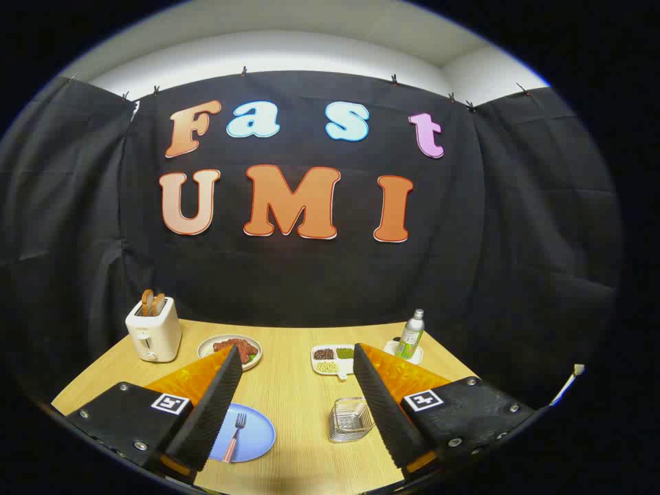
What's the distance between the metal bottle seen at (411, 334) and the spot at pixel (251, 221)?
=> approximately 71.2 cm
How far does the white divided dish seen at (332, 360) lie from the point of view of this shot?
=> approximately 56.9 cm
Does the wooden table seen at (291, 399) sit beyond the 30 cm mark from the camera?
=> yes
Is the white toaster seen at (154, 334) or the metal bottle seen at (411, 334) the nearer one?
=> the white toaster
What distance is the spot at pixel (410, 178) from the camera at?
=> approximately 89.5 cm
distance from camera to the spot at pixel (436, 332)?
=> approximately 98.9 cm
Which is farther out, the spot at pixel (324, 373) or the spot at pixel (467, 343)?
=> the spot at pixel (467, 343)
